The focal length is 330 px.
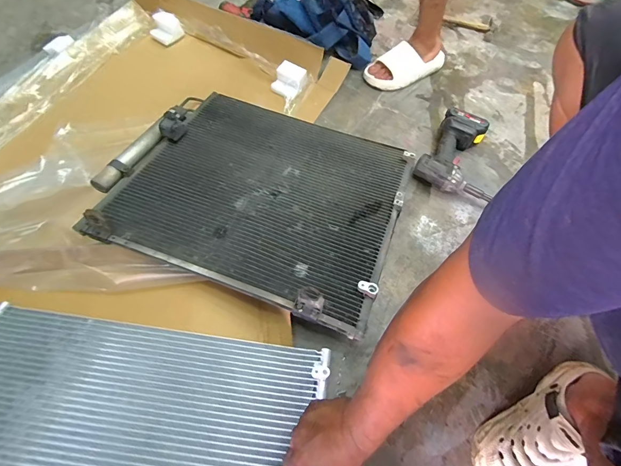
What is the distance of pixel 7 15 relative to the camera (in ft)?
3.941

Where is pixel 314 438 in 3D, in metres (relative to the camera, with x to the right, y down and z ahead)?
(0.006, 0.261, 0.422)

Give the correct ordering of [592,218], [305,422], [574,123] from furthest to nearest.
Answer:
1. [305,422]
2. [574,123]
3. [592,218]

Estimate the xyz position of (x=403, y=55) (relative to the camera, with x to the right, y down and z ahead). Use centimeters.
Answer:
(28.2, -53.4, 96.7)

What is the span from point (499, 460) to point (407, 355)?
0.380m

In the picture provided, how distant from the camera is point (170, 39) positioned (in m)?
1.091

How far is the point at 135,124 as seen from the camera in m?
0.955

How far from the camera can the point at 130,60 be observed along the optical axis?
106.9 cm

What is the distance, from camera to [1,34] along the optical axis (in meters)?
1.167

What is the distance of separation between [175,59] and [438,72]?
849mm

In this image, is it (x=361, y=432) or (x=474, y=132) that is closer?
(x=361, y=432)

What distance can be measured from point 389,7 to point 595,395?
1302 millimetres

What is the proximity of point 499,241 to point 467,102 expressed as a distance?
90.4cm

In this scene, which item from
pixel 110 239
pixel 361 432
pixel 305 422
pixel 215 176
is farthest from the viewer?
pixel 215 176

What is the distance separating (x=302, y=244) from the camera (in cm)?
69.6

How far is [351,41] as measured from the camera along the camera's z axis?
1075 mm

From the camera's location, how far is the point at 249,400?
0.559m

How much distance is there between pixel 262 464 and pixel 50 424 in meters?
0.342

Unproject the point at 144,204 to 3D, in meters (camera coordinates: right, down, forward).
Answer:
(-0.363, -0.064, 0.741)

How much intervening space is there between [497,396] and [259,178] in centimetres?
68.0

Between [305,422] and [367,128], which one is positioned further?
[367,128]

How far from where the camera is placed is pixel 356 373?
63.9 cm
